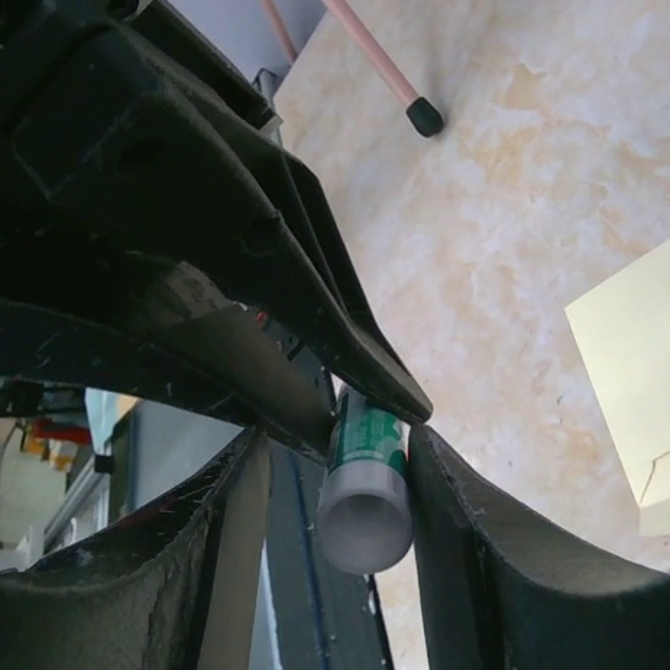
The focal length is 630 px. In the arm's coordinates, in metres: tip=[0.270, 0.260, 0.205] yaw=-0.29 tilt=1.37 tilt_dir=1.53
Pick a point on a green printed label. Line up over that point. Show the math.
Green printed label: at (369, 427)
Where the gripper would land: (338, 437)
Error right in the picture ≈ 0.006 m
Error up in the picture ≈ 0.002 m
Picture right, in the arm's axes = (cos(yaw), sin(yaw)) = (cos(-0.29), sin(-0.29)) = (0.958, -0.286)
Picture up, in the arm's axes = (-sin(yaw), cos(yaw)) = (0.286, 0.958)
Move = error right × picture right + error up × picture up = 0.006 × (0.958, -0.286) + 0.002 × (0.286, 0.958) = (0.006, 0.000) m
New position = tip + move = (0.270, 0.260) + (0.006, 0.000) = (0.276, 0.260) m
Distance to move = √(0.006² + 0.000²) = 0.006 m
Lined up to begin with (within 0.02 m)? 0.006 < 0.02, so yes
